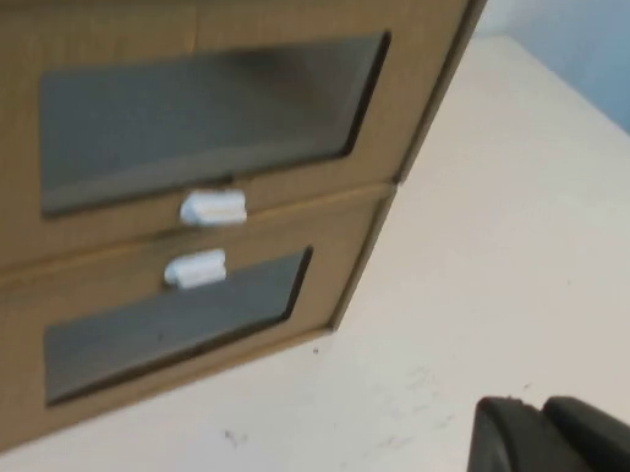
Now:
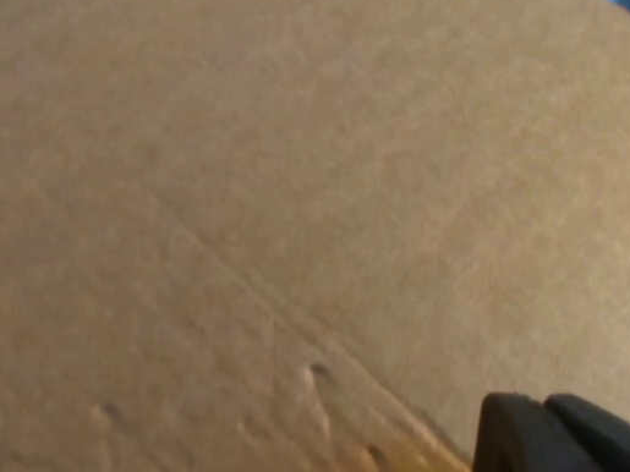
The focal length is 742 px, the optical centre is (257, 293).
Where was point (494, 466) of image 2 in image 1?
on the gripper
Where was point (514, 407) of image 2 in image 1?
on the gripper
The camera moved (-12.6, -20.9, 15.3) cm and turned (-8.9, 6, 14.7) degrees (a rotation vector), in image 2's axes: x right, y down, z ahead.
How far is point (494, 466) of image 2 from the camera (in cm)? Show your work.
Same point in image 1: it moves with the camera, so can't triangulate
Depth ≈ 10.3 cm
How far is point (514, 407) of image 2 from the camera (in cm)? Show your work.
Same point in image 1: it moves with the camera, so can't triangulate
Depth ≈ 10.8 cm
